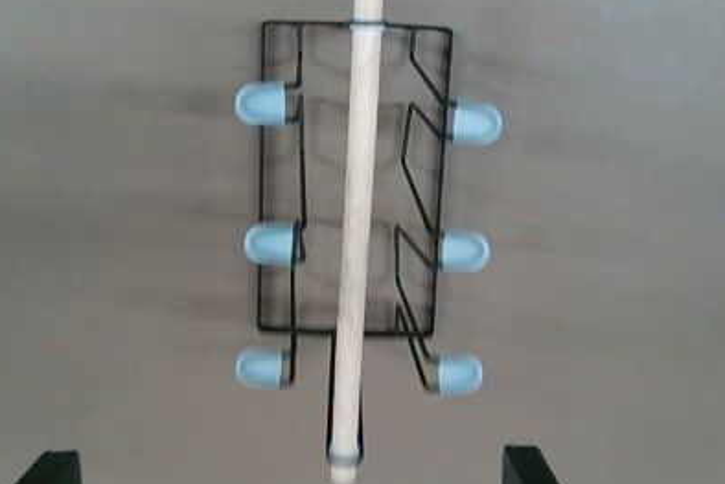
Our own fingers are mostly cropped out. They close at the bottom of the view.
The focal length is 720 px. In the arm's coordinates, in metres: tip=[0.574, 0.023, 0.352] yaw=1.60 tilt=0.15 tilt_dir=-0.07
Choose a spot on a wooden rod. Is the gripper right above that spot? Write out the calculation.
Wooden rod: at (354, 229)
Going straight down, the gripper lands at: (332, 161)
Offset right in the image ~ 0.015 m
Offset up in the image ~ -0.002 m
Image right, in the arm's axes = (cos(yaw), sin(yaw)) = (cos(1.60), sin(1.60)) = (-0.029, 1.000)
Image up, in the arm's axes = (-sin(yaw), cos(yaw)) = (-1.000, -0.029)
Move = offset right * image right + offset up * image up = 0.015 * (-0.029, 1.000) + (-0.002) * (-1.000, -0.029) = (0.002, 0.015) m
Goal = tip + move = (0.574, 0.023) + (0.002, 0.015) = (0.576, 0.038) m
Distance to move = sqrt(0.002**2 + 0.015**2) = 0.015 m
Lined up (within 0.02 m)? 0.015 < 0.02, so yes
